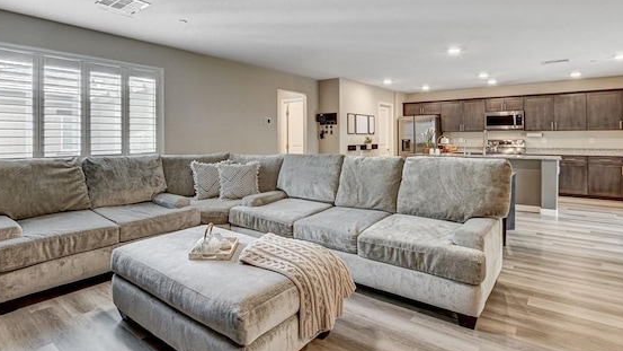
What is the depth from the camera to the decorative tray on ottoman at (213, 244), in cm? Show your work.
Opposite edges: (192, 247), (237, 246)
Real span across the view: about 26.6 cm
Span in the image = sqrt((237 - 192)^2 + (247 - 246)^2) = 45 px
Focal length: about 340 px
Distance = focal length * real span / span in the image = 340 * 26.6 / 45 = 201.0 cm
